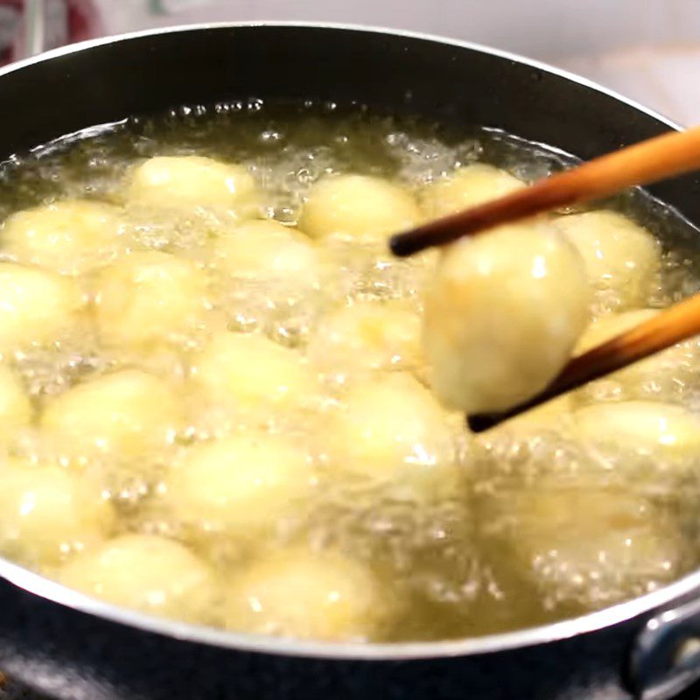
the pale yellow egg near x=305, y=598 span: 37 millimetres.
